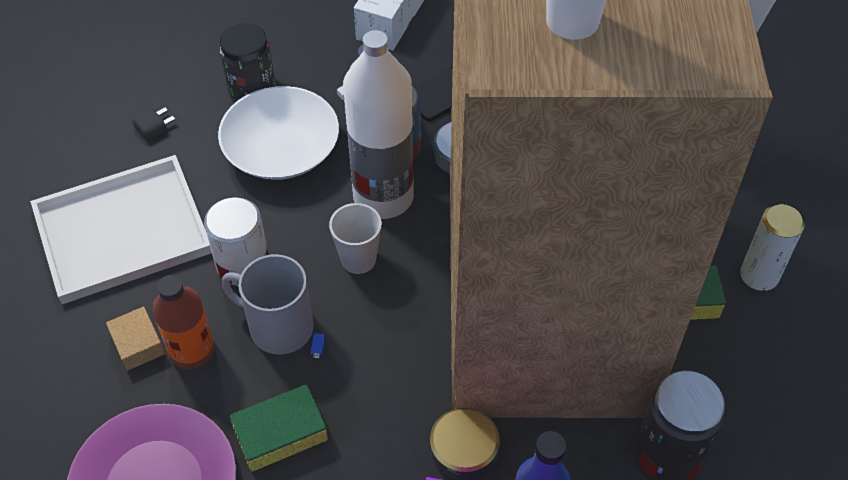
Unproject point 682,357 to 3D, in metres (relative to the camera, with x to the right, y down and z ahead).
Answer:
(0.339, 0.154, 1.449)

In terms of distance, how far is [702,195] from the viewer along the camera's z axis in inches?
40.31

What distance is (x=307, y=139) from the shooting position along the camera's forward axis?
1663mm

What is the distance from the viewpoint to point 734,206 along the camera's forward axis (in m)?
1.59

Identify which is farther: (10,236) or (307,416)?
(10,236)

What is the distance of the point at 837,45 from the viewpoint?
1.78 m

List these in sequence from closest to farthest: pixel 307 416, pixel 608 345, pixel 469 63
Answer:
pixel 469 63
pixel 608 345
pixel 307 416

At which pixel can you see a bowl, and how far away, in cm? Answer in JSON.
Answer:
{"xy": [278, 132], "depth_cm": 167.2}

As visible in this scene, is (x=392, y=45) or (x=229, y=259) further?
(x=392, y=45)

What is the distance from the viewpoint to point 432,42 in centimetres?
178.8

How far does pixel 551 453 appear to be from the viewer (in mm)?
1121

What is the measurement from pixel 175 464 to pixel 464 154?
2.027ft

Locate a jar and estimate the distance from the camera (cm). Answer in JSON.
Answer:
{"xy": [679, 426], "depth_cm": 122.3}

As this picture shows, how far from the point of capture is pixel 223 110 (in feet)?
5.59

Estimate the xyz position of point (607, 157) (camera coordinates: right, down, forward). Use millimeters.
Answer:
(163, -73, 980)

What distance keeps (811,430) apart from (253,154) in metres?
0.87

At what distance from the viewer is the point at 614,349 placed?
4.125 feet

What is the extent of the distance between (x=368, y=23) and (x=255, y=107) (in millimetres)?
233

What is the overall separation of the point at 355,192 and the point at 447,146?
0.16 metres
